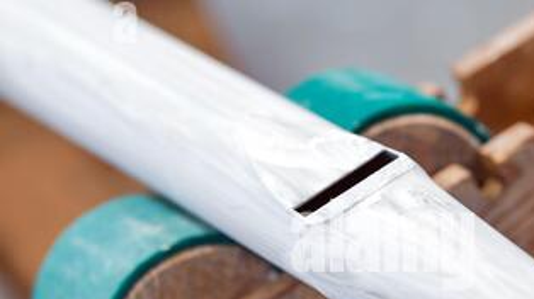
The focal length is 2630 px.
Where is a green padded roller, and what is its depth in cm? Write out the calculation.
Pixel: (371, 101)
Edge pixels: (291, 89), (487, 129)
Size in the image = sqrt((487 - 291)^2 + (129 - 89)^2) = 200 px
Real size ≈ 9.4 cm
Distance from the camera = focal length * real size / size in the image = 2630 * 9.4 / 200 = 123.6 cm
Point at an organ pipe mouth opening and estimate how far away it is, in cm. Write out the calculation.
Pixel: (347, 182)
Edge pixels: (298, 211), (395, 153)
Size in the image = sqrt((395 - 298)^2 + (211 - 153)^2) = 113 px
Real size ≈ 4.6 cm
Distance from the camera = focal length * real size / size in the image = 2630 * 4.6 / 113 = 107.1 cm
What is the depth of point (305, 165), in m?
1.095
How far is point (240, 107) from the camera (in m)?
1.166
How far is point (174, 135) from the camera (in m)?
1.180
